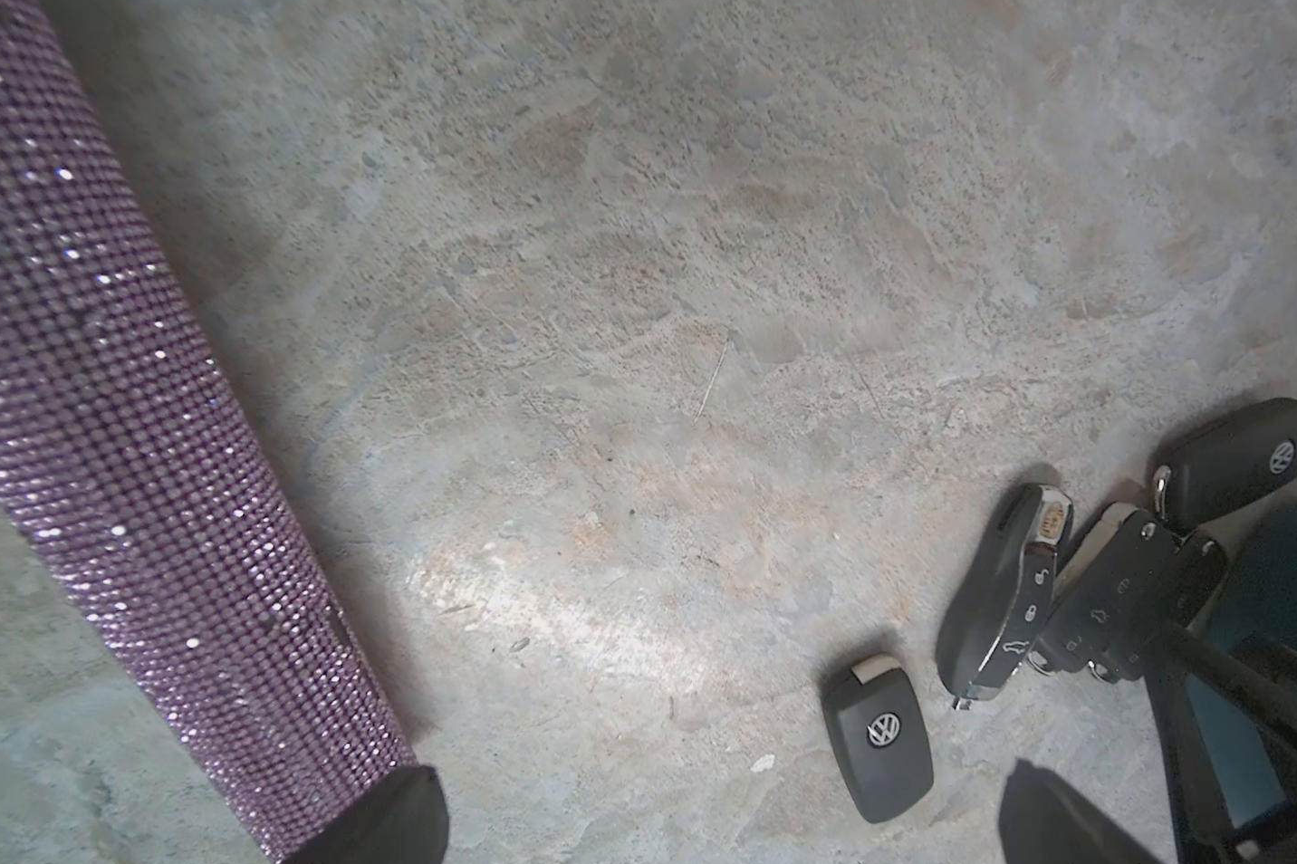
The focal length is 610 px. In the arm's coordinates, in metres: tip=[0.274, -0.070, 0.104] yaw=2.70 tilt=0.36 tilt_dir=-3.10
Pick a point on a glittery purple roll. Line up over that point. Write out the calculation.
Glittery purple roll: pixel (39, 330)
Where the gripper would land: (624, 533)
Error right in the image ≈ -0.099 m
Error up in the image ≈ 0.065 m
Image right, in the arm's axes = (cos(yaw), sin(yaw)) = (cos(2.70), sin(2.70)) = (-0.904, 0.427)
Image up, in the arm's axes = (-sin(yaw), cos(yaw)) = (-0.427, -0.904)
Move = error right × image right + error up × image up = -0.099 × (-0.904, 0.427) + 0.065 × (-0.427, -0.904) = (0.062, -0.101) m
Target = tip + move = (0.274, -0.070) + (0.062, -0.101) = (0.336, -0.171) m
Length of the move = √(0.062² + (-0.101)²) = 0.119 m
Already lined up (within 0.02 m)? 0.119 ≥ 0.02, so no
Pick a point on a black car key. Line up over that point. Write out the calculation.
Black car key: pixel (1234, 461)
Where the gripper would land: (624, 533)
Error right in the image ≈ 0.222 m
Error up in the image ≈ 0.004 m
Image right, in the arm's axes = (cos(yaw), sin(yaw)) = (cos(2.70), sin(2.70)) = (-0.904, 0.427)
Image up, in the arm's axes = (-sin(yaw), cos(yaw)) = (-0.427, -0.904)
Move = error right × image right + error up × image up = 0.222 × (-0.904, 0.427) + 0.004 × (-0.427, -0.904) = (-0.202, 0.091) m
Target = tip + move = (0.274, -0.070) + (-0.202, 0.091) = (0.072, 0.021) m
Length of the move = √((-0.202)² + 0.091²) = 0.222 m
Already lined up (within 0.02 m)? 0.222 ≥ 0.02, so no
